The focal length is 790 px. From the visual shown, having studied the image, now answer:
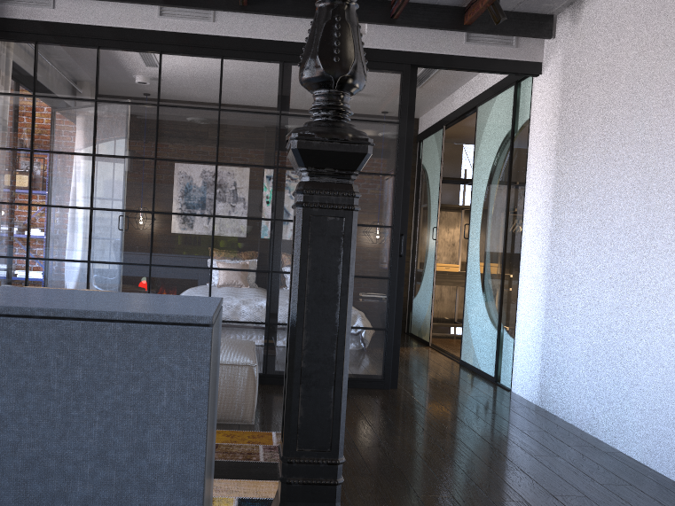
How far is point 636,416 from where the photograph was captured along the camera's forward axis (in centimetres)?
411

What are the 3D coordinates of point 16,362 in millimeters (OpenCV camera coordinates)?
(-656, 225, 1585)

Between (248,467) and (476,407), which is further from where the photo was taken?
(476,407)

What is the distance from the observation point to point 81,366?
1600mm

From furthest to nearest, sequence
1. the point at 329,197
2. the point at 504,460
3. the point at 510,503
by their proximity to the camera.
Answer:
1. the point at 504,460
2. the point at 510,503
3. the point at 329,197

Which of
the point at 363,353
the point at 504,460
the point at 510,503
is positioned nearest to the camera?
the point at 510,503

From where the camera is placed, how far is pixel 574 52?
207 inches

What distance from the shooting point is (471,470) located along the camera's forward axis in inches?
145

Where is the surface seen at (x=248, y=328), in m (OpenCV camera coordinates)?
(-0.64, 0.54, 5.63)

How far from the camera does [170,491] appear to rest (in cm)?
162

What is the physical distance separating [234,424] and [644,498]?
6.90 ft

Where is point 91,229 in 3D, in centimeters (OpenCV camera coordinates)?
(-173, -17, 551)

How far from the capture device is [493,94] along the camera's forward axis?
271 inches

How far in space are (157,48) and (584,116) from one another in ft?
9.57

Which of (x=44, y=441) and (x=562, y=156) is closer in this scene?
(x=44, y=441)

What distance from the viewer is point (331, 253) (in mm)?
1948

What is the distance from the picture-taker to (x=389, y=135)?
18.8 feet

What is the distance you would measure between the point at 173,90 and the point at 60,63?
79cm

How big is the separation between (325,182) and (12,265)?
13.7 feet

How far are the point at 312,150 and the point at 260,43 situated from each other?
3.92m

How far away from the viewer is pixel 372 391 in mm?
5626

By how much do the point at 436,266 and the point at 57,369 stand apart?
8.20 meters

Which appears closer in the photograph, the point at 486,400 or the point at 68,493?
the point at 68,493
